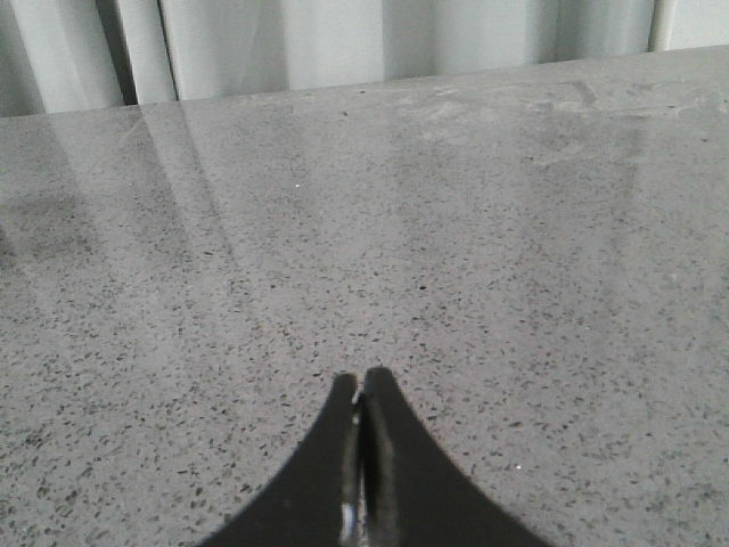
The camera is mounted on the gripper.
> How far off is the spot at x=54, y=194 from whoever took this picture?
about 41.5 cm
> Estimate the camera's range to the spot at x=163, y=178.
about 42.4 cm
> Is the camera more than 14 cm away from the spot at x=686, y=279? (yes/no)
yes
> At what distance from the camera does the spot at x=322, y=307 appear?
about 26.1 cm
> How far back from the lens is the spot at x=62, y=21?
about 56.8 cm
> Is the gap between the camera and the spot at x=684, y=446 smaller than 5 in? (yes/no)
no
